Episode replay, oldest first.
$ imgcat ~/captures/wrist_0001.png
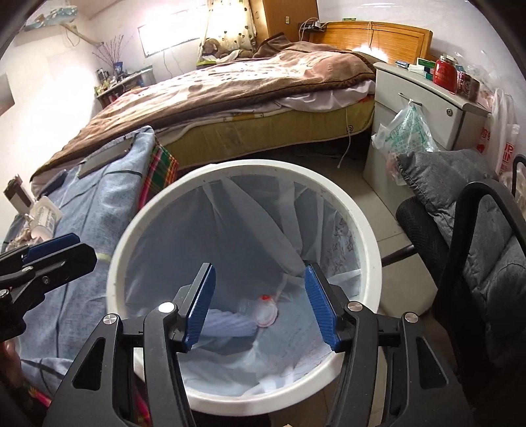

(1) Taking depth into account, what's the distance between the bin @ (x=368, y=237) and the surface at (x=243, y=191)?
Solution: 15.1 centimetres
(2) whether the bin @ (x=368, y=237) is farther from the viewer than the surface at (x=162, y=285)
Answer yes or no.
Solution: no
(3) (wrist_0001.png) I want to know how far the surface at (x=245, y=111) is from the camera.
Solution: 64.3 centimetres
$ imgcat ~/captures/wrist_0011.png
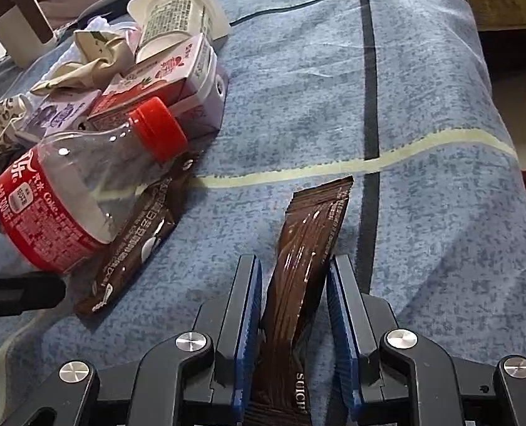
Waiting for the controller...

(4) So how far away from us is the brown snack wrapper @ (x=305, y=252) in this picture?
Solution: 11.7 centimetres
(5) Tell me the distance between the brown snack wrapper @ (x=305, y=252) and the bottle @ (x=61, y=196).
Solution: 10.2 centimetres
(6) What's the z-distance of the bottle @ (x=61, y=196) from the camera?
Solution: 14.5 centimetres
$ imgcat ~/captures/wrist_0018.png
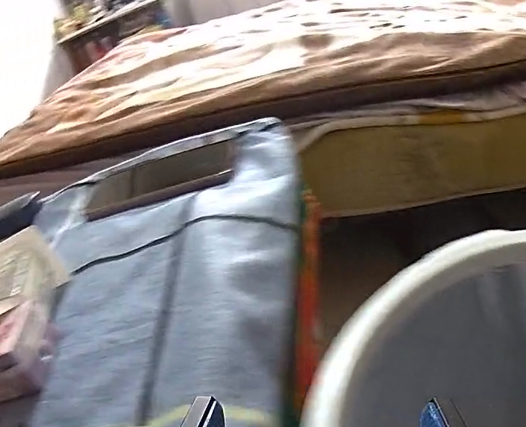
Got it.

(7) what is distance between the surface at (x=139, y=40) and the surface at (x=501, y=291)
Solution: 200.8 centimetres
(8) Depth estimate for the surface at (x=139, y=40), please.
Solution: 192.7 centimetres
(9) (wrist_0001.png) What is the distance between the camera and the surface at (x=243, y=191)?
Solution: 24.2 centimetres
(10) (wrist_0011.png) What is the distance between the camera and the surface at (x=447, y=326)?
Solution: 10.6 centimetres
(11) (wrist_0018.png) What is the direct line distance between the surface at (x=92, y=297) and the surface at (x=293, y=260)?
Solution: 14.7 centimetres
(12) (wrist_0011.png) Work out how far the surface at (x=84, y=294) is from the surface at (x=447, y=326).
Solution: 14.9 centimetres
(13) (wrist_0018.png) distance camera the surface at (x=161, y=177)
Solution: 44.1 centimetres
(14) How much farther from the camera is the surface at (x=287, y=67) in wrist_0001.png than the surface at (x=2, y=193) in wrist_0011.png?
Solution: 82.8 centimetres
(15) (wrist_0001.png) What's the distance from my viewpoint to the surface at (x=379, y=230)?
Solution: 70.3 centimetres
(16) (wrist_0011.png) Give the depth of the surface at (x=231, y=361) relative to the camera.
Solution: 7.9 centimetres
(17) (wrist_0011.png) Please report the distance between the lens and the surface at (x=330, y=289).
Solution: 11.0 centimetres
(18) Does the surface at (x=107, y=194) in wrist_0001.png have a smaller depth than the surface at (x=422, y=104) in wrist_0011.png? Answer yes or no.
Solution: no
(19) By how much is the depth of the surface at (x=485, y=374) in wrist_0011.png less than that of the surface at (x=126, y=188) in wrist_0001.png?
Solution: 18.6 centimetres
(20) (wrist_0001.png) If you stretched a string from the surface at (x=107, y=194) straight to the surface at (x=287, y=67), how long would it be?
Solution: 121.7 centimetres
